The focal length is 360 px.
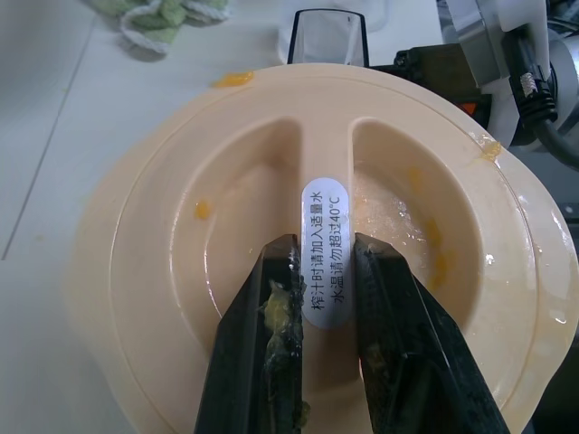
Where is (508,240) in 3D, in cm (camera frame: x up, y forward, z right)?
(-0.7, 10.2, 6.4)

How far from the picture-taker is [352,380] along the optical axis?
85mm

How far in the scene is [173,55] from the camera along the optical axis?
36.8cm

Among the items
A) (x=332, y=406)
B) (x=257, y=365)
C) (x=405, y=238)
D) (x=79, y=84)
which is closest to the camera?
(x=257, y=365)

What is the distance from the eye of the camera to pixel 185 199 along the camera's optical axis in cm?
10.8

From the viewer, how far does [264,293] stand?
0.070 m

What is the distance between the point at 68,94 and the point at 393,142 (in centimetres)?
34.3

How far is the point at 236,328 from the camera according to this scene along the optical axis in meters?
0.065

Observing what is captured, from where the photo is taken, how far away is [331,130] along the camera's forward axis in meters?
0.114

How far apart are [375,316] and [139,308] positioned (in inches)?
2.46

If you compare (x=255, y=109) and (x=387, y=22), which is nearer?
(x=255, y=109)

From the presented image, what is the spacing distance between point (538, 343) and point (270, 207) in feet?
0.277

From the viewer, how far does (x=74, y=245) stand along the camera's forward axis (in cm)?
10.3

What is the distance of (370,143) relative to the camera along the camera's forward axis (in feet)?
0.403

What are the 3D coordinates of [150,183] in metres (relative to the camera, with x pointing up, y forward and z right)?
(0.011, 0.109, -0.043)

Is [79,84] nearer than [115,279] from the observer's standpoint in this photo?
No

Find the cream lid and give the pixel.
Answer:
(182, 263)

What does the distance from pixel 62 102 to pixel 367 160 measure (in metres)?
0.331
